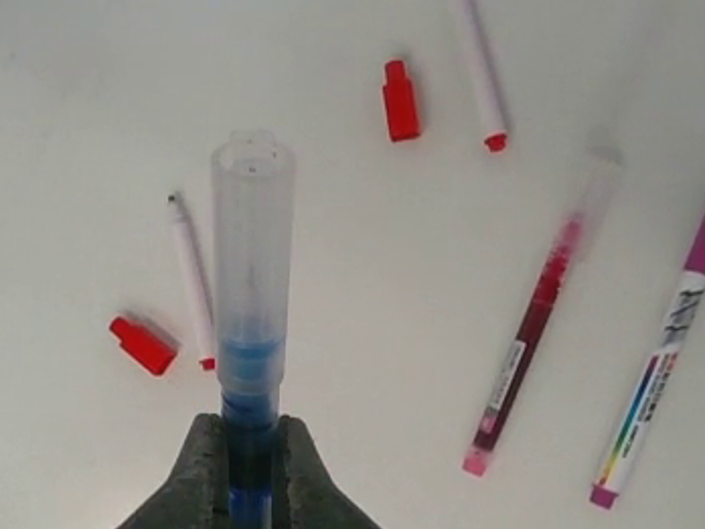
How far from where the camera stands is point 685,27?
0.35m

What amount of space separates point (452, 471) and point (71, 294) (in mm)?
203

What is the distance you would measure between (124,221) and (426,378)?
0.17 metres

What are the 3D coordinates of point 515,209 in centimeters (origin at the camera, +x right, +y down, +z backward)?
(6.8, -2.3, -35.0)

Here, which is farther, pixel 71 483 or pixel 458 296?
pixel 71 483

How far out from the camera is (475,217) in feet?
1.16

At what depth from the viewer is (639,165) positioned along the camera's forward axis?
0.34 m

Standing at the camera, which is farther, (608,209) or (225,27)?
(225,27)

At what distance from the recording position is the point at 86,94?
1.307 feet

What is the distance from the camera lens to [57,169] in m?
0.40

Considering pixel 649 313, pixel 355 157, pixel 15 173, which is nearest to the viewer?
pixel 649 313

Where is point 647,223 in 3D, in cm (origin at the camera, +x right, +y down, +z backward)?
(11.9, -1.6, -33.9)

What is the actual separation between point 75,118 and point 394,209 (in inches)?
6.72

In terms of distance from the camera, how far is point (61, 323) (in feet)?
1.26

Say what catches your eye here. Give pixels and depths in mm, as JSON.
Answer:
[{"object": "blue pen", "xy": [252, 357], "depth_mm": 123}]

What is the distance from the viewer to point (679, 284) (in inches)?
12.95

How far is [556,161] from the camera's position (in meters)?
0.35
